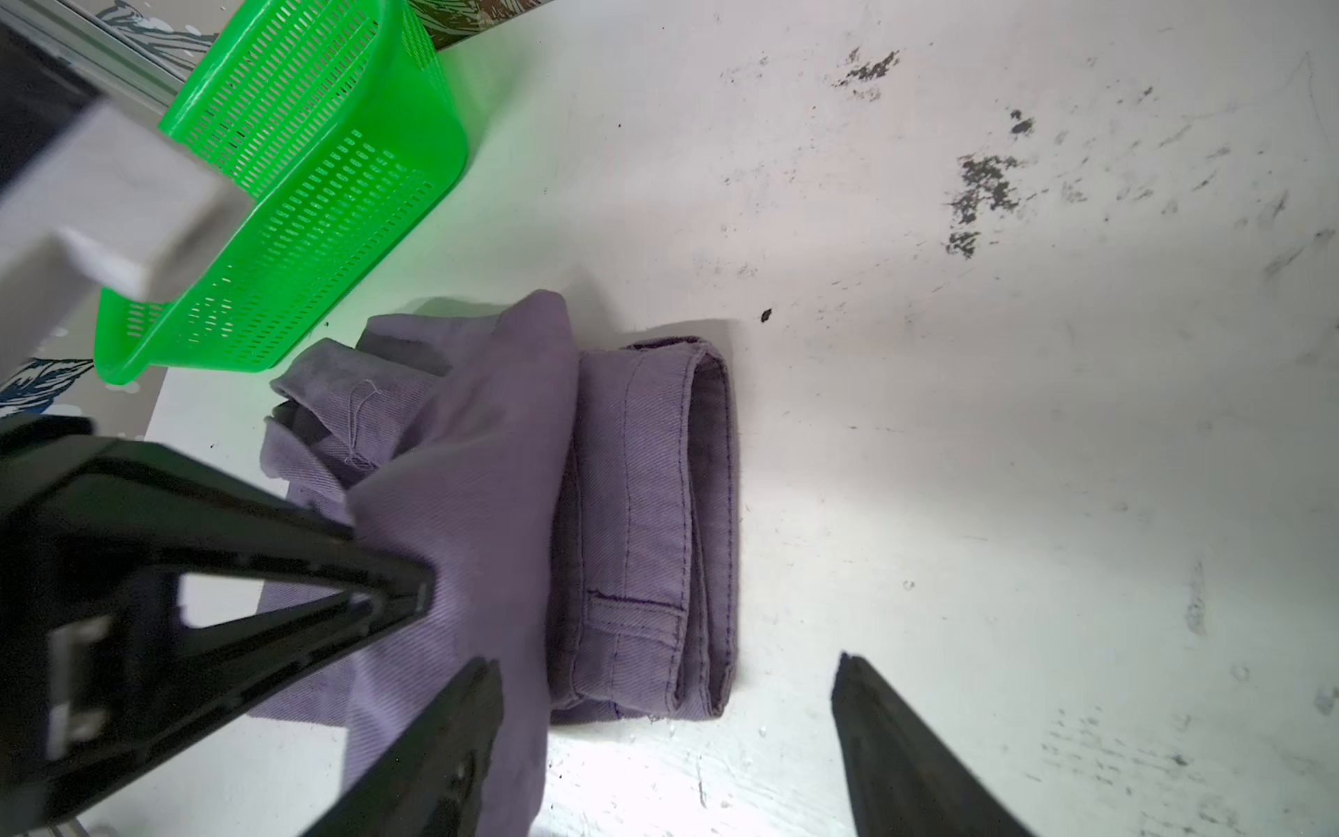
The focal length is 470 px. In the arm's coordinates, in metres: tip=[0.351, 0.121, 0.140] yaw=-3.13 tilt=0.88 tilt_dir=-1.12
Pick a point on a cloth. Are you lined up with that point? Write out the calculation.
Cloth: pixel (639, 620)
Spot straight below the gripper: (797, 621)
Gap right in the picture ≈ -0.063 m
Gap up in the picture ≈ 0.001 m
Picture right, in the arm's axes = (cos(yaw), sin(yaw)) = (cos(-3.13), sin(-3.13)) = (-1.000, -0.012)
Picture up, in the arm's axes = (-sin(yaw), cos(yaw)) = (0.012, -1.000)
Move = gap right * picture right + gap up * picture up = -0.063 * (-1.000, -0.012) + 0.001 * (0.012, -1.000) = (0.063, 0.000) m
New position = tip + move = (0.351, 0.121) + (0.063, 0.000) = (0.414, 0.121) m
Distance to move = sqrt(0.063^2 + 0.000^2) = 0.063 m
Lined up (within 0.02 m)? 0.063 >= 0.02, so no
